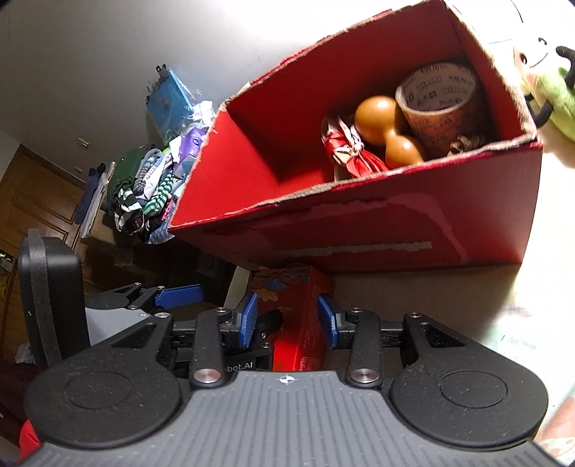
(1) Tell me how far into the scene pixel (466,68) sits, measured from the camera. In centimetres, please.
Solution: about 17.2 centimetres
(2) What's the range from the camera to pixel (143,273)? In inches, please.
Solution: about 47.7 inches
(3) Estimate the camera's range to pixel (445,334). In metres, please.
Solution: about 0.070 metres
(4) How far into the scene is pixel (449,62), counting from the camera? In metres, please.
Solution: about 0.188 metres
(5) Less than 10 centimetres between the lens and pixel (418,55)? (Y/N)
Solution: N
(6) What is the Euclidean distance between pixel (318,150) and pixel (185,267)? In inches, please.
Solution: about 44.9 inches
